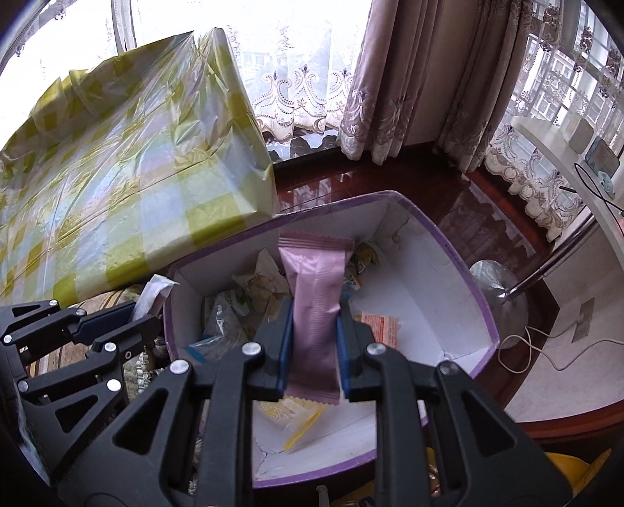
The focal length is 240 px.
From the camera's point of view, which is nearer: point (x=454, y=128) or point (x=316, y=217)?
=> point (x=316, y=217)
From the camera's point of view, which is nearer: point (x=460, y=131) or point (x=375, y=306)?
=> point (x=375, y=306)
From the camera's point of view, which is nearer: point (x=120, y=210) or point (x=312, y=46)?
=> point (x=120, y=210)
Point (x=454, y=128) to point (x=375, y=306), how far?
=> 139.4 cm
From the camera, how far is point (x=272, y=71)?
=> 80.7 cm
